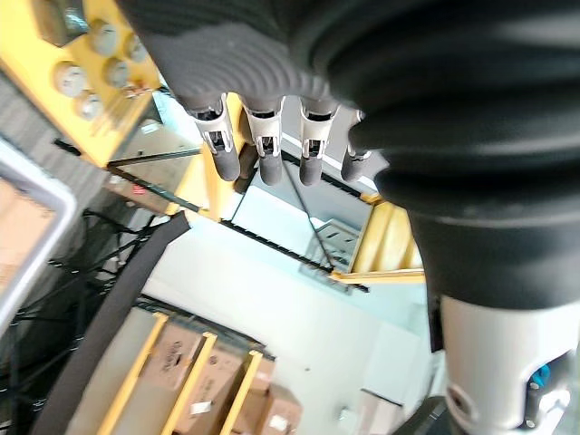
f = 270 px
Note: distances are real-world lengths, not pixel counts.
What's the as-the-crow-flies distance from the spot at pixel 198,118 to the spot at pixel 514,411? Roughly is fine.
I get 20 cm.

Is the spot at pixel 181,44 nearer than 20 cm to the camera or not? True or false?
true

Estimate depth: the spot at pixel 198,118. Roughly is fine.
About 12 cm.

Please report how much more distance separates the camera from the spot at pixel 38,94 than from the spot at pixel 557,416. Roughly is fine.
56 cm behind.

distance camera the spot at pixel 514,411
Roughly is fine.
I'd estimate 13 cm.

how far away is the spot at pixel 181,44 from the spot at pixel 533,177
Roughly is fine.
approx 10 cm

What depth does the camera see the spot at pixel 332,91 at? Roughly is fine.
Somewhere near 8 cm.

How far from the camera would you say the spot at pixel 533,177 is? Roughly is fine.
Its depth is about 7 cm.

